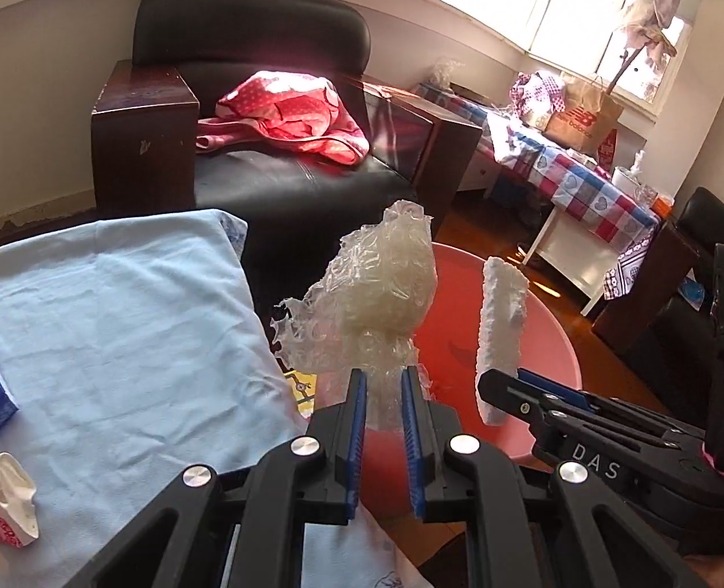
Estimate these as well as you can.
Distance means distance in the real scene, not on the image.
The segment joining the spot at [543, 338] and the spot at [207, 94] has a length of 0.942 m.
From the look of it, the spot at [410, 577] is 0.156 m from the camera.
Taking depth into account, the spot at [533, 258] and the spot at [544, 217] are 0.443 m apart.
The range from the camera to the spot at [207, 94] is 0.767 m.
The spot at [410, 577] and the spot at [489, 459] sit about 0.155 m from each other.
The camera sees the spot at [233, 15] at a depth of 0.733 m.
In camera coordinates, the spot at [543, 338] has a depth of 0.301 m.
